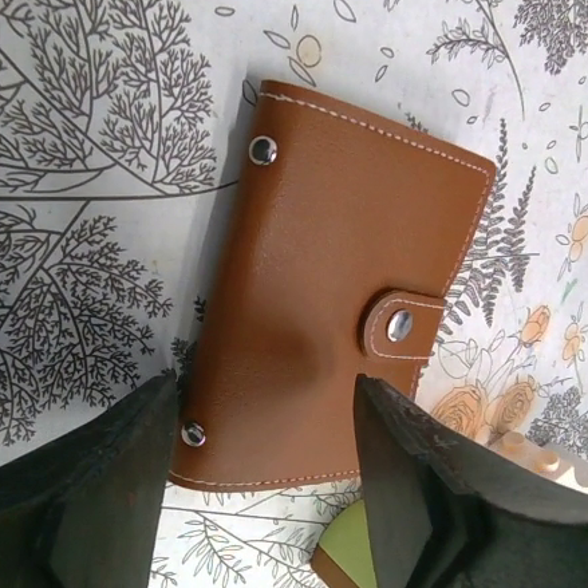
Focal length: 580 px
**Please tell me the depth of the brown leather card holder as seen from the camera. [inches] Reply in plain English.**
The camera is 5.7 inches from the brown leather card holder.

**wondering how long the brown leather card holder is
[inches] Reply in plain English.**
Roughly 4.2 inches at its longest.

